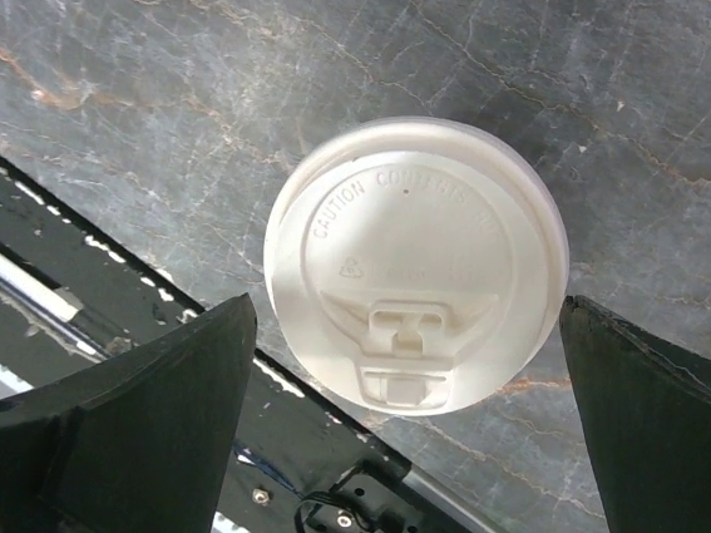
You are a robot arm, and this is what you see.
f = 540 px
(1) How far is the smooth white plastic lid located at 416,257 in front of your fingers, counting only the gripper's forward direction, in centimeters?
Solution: Approx. 0.8 centimeters.
